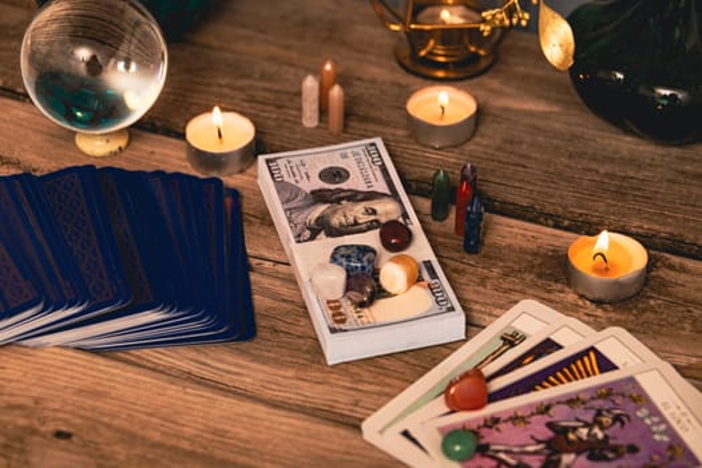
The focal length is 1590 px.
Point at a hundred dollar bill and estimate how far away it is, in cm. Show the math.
Position in the image: (357, 215)
Opposite edges: (301, 151), (416, 346)
Span in the image = sqrt((416 - 301)^2 + (346 - 151)^2) = 226 px
Physical span: about 11.4 cm
Distance = focal length * physical span / span in the image = 1590 * 11.4 / 226 = 80.2 cm
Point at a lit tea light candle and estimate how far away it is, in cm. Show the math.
Position in the image: (607, 266)
Opposite edges: (568, 266), (646, 265)
Span in the image = sqrt((646 - 568)^2 + (266 - 265)^2) = 78 px
Physical span: about 3.8 cm
Distance = focal length * physical span / span in the image = 1590 * 3.8 / 78 = 77.5 cm
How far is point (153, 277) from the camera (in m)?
0.765
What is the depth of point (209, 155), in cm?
84.3
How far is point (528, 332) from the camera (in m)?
0.749
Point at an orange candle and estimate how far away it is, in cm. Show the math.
Position in the image: (441, 115)
Opposite edges: (407, 114), (475, 119)
Span in the image = sqrt((475 - 407)^2 + (119 - 114)^2) = 68 px
Physical span: about 3.8 cm
Distance = focal length * physical span / span in the image = 1590 * 3.8 / 68 = 88.9 cm
